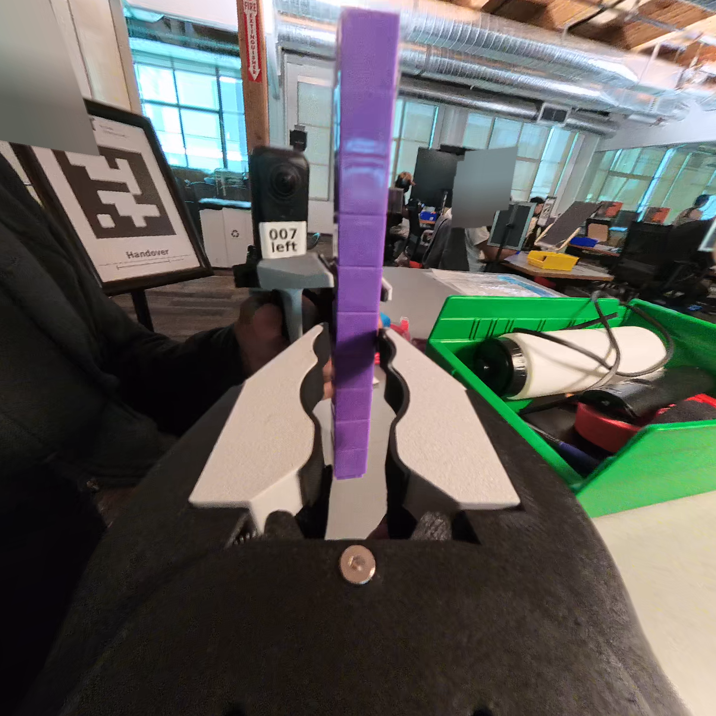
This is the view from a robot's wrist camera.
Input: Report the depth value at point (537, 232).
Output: 3.5m
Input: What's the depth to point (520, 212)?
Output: 2.0m
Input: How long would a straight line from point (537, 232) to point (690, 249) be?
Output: 1.3m
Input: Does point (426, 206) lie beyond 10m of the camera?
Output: no
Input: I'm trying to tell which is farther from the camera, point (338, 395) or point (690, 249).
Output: point (690, 249)
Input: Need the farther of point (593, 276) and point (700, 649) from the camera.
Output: point (593, 276)
